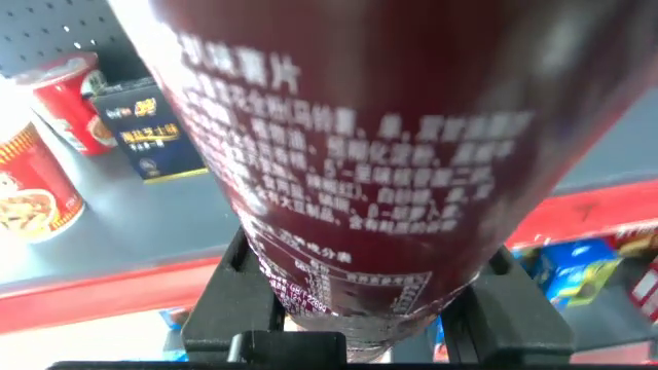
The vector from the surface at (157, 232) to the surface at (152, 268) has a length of 1.4 in.
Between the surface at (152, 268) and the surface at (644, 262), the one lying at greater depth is the surface at (644, 262).
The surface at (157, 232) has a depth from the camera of 11.9 in.
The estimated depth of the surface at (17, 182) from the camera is 11.3 in.
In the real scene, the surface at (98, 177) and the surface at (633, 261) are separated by 34.9 in, point to point.
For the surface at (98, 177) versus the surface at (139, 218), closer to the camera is the surface at (139, 218).
